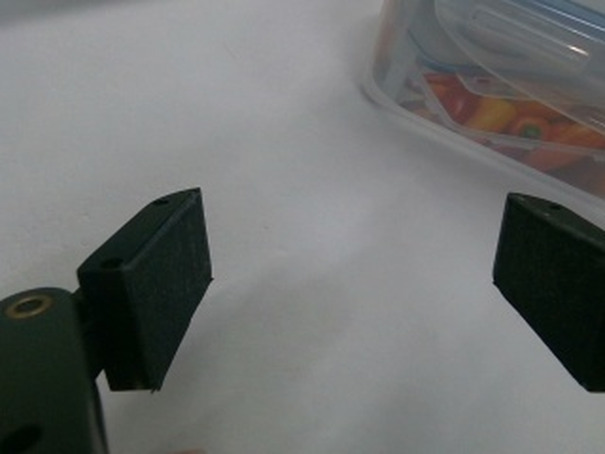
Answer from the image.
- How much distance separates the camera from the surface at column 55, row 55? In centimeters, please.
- 16.2cm.
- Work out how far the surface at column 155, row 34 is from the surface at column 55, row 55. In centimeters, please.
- 3.9cm.
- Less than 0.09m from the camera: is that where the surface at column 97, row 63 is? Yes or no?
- No.
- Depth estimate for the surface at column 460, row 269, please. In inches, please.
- 5.7in.
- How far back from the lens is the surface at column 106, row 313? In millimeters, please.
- 68mm.
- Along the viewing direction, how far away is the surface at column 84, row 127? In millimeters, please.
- 148mm.
